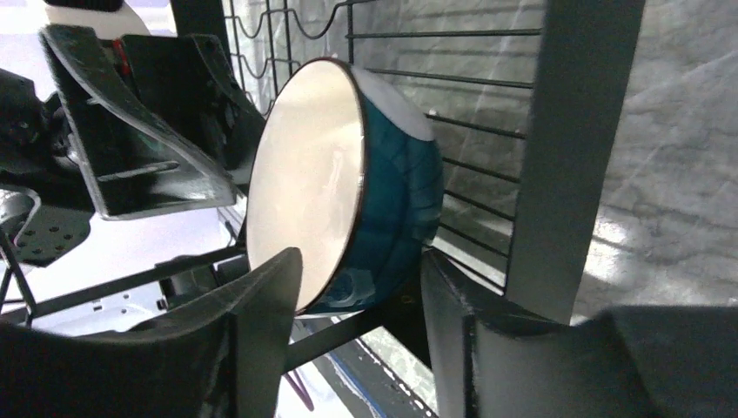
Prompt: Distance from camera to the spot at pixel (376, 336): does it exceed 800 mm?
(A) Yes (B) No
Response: (B) No

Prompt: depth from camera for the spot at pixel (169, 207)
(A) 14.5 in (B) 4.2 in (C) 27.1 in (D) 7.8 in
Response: (D) 7.8 in

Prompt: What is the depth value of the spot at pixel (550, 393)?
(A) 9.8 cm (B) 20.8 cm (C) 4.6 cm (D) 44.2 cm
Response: (C) 4.6 cm

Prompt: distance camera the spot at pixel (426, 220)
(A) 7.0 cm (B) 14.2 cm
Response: (B) 14.2 cm

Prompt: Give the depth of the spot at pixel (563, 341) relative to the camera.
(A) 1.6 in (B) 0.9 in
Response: (A) 1.6 in

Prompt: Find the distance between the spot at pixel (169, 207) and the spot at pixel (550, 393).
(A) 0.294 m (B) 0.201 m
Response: (B) 0.201 m

